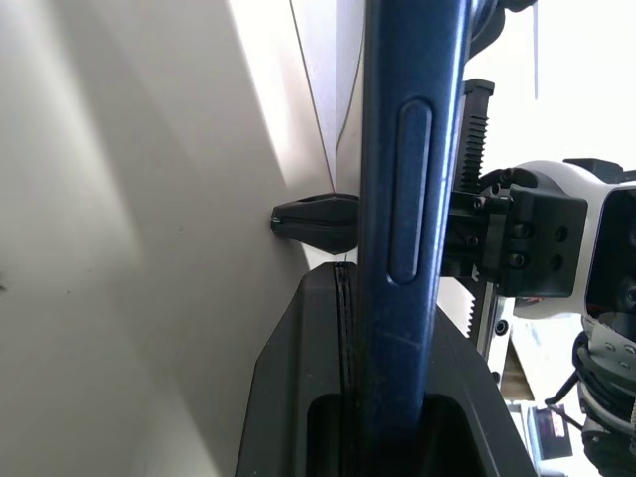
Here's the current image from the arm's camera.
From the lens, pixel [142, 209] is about 3.2 inches away.
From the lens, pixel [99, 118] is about 3.0 inches away.
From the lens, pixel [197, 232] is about 3.6 inches away.
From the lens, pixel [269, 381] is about 2.4 inches away.
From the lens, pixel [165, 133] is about 3.5 inches away.
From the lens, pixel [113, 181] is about 3.1 inches away.
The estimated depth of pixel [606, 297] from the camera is 4.8 inches.
